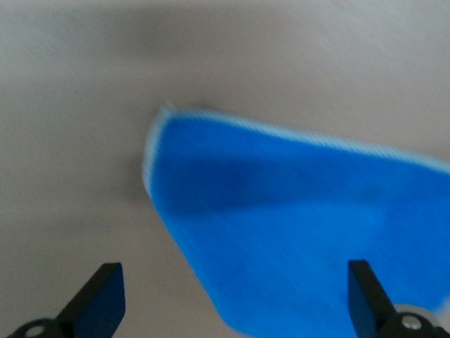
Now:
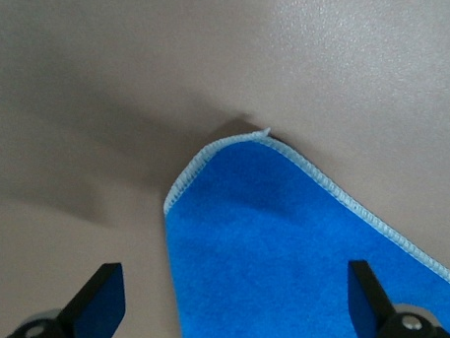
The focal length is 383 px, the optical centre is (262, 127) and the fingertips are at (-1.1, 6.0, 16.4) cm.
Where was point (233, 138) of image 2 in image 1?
[155, 123]
